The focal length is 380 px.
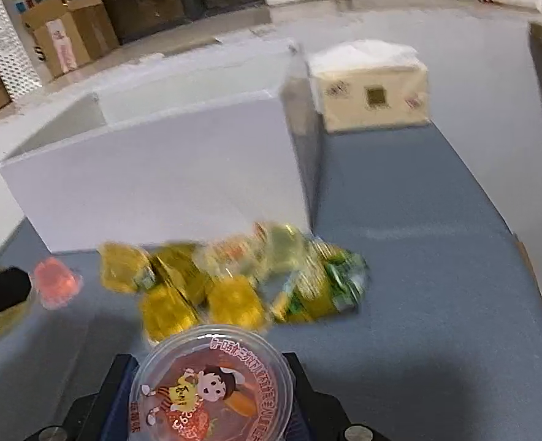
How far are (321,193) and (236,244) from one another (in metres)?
0.120

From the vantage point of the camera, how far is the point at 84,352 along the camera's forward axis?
0.795ft

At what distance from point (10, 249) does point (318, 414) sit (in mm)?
465

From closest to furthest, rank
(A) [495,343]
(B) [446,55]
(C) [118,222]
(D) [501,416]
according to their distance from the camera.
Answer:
(D) [501,416]
(A) [495,343]
(C) [118,222]
(B) [446,55]

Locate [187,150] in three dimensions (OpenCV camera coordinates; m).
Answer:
(-0.059, -0.051, 0.265)

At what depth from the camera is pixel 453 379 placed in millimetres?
181

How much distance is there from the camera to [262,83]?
425 mm

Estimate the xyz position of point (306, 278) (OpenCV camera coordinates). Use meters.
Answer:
(0.022, 0.035, 0.226)

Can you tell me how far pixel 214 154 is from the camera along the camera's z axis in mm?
265

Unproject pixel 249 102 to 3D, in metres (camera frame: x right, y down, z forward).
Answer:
(-0.012, -0.077, 0.237)

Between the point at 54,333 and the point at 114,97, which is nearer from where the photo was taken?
the point at 54,333

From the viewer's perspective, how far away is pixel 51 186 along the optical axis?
302 mm

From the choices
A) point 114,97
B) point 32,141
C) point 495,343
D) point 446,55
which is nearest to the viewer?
point 495,343

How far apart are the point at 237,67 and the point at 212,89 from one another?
0.044 metres

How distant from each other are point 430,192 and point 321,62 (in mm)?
195

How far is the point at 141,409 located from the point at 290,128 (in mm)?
202

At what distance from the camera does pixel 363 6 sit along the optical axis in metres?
0.555

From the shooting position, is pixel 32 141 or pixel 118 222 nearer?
pixel 118 222

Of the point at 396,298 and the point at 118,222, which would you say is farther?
the point at 118,222

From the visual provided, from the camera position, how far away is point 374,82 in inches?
15.89

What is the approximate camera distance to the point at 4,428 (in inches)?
7.44

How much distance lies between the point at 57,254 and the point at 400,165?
372 mm

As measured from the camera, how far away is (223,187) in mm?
283
